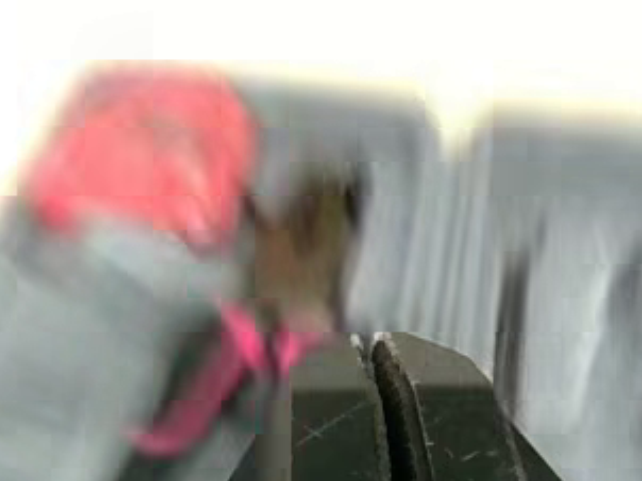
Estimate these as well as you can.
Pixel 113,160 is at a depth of 24.1 cm.
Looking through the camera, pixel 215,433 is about 19.7 cm away.
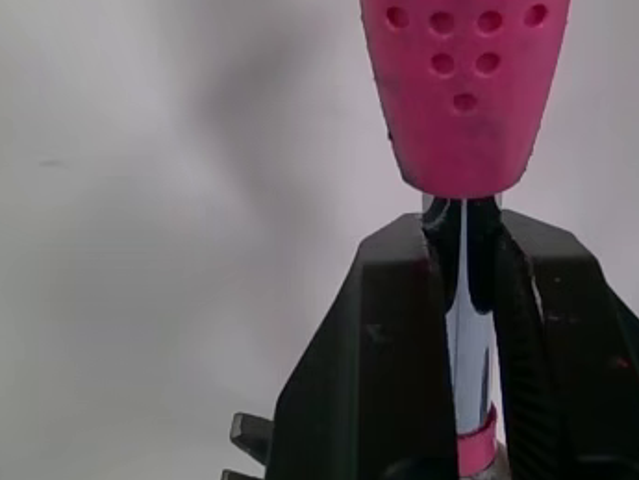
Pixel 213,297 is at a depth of 13.3 cm.
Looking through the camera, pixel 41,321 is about 13.0 cm away.
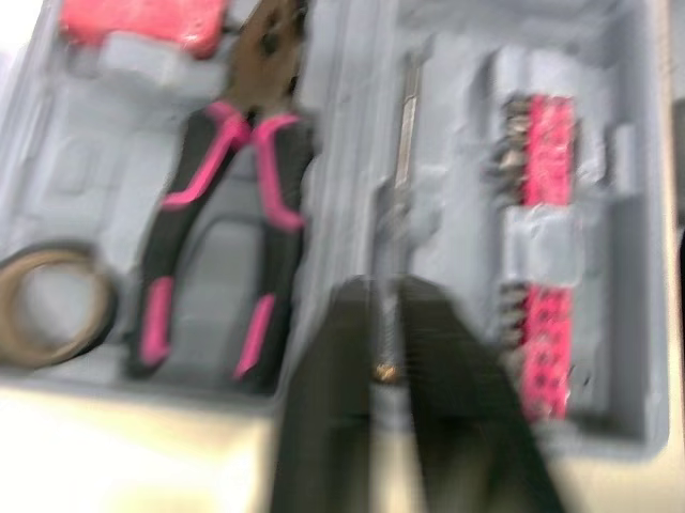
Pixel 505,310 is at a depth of 15.7 cm.
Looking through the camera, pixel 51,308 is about 14.6 cm away.
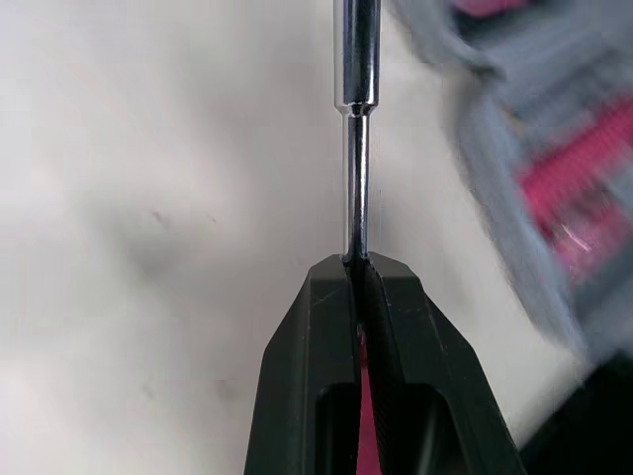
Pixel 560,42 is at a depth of 15.7 cm.
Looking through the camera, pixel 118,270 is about 10.8 cm away.
